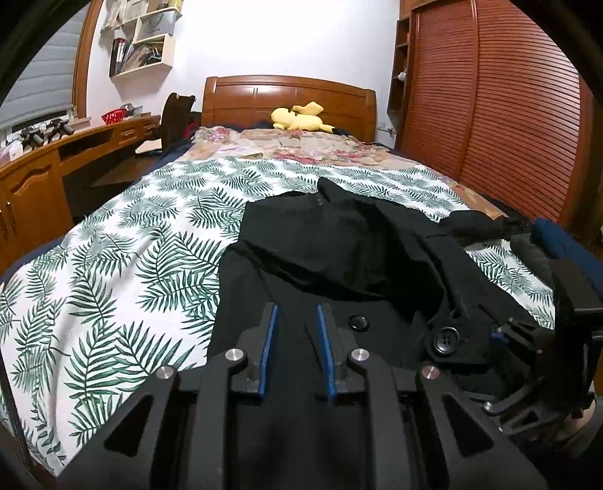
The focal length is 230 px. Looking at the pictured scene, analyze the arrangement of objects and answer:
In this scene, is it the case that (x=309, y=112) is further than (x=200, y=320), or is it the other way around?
(x=309, y=112)

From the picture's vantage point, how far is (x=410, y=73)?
1.23m

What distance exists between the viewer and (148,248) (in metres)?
0.33

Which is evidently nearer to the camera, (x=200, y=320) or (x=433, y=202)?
(x=200, y=320)

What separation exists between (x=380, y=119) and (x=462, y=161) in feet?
3.81

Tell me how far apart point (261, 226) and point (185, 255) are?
135 mm

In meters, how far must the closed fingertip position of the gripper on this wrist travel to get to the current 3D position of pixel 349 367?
0.06

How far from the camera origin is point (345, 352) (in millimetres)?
83

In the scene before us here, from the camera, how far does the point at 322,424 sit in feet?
0.46

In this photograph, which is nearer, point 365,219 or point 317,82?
point 365,219

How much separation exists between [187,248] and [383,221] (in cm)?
29.8

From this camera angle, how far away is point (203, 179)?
62.3cm

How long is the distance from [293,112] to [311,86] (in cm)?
32.2

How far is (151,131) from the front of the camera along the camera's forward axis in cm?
139.3

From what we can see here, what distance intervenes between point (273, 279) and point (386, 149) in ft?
5.21

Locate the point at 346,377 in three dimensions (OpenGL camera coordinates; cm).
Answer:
(1.7, -4.5, -7.2)

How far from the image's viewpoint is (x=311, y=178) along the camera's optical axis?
74.3 centimetres

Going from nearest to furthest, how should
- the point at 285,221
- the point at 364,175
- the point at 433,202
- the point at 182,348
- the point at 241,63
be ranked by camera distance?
the point at 182,348 < the point at 285,221 < the point at 433,202 < the point at 364,175 < the point at 241,63

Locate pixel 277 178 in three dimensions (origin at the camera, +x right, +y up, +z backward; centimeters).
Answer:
(-7.0, 22.9, -70.7)

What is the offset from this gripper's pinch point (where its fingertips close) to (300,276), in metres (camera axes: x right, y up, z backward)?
(0.001, 0.003, -0.161)

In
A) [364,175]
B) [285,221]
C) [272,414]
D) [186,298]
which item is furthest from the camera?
[364,175]

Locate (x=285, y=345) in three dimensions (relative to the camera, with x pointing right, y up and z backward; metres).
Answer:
(-0.013, -0.089, -0.204)

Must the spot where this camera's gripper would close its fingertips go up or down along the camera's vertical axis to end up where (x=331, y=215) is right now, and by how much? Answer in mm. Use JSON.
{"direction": "up", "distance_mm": 85}

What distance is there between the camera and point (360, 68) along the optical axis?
5.058ft

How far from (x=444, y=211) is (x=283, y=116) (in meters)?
1.35

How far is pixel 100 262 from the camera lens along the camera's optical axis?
248 millimetres

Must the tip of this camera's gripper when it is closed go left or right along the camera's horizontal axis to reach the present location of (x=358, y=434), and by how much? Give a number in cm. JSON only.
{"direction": "right", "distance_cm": 4.6}
